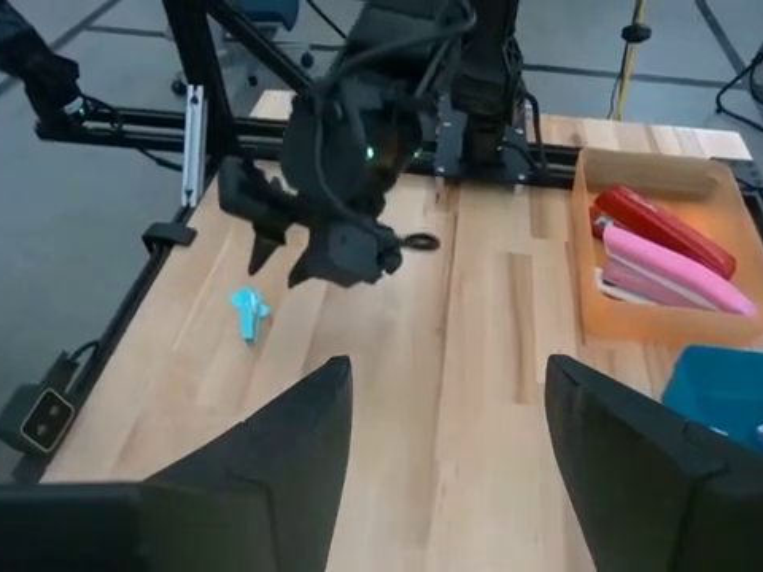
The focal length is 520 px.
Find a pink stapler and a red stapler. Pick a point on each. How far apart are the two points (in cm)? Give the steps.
Pink stapler: pixel (649, 270), depth ~ 52.9 cm
Red stapler: pixel (620, 207), depth ~ 59.7 cm
Difference in the image plane ~ 7.6 cm
Depth difference = 59.7 - 52.9 = 6.8 cm
Total distance = sqrt(difference in the image plane**2 + depth difference**2) = sqrt(7.6**2 + 6.8**2) = 10.2 cm
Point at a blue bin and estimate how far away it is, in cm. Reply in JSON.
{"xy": [736, 388], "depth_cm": 49.0}
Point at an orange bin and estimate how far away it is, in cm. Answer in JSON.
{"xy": [687, 183], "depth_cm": 66.2}
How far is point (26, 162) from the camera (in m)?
2.110
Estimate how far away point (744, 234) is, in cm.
57.4
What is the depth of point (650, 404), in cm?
8.0
